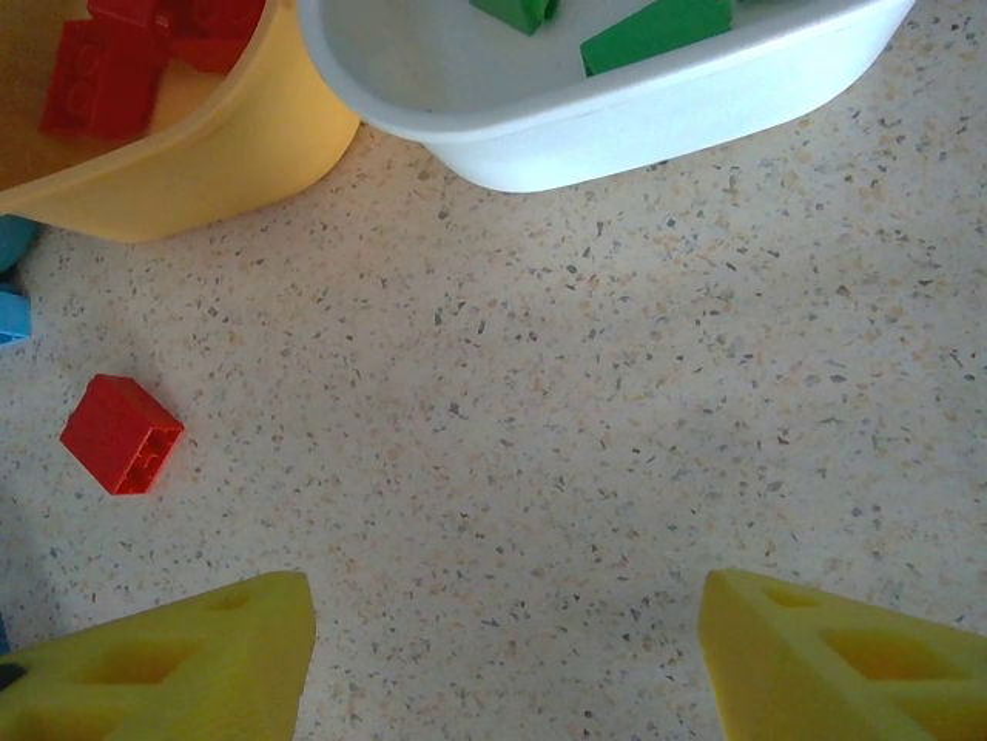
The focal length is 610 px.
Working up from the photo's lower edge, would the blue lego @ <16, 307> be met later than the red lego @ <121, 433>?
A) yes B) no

A)

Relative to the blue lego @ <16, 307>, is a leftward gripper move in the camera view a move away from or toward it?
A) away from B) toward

B)

